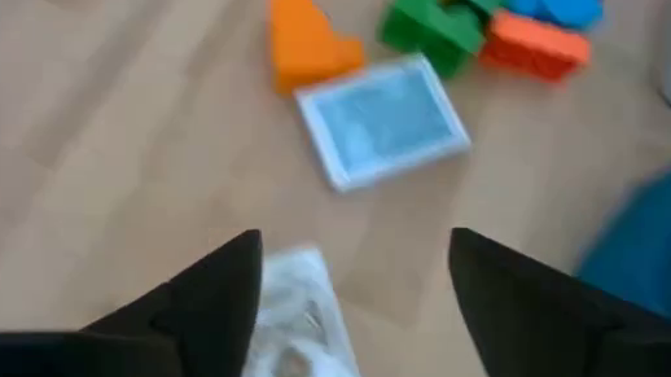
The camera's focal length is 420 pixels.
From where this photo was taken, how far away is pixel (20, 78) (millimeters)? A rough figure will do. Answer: 256 mm
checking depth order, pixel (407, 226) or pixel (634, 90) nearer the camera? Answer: Pixel (407, 226)
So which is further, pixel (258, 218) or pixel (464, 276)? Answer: Pixel (258, 218)
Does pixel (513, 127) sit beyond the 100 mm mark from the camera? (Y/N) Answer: Y
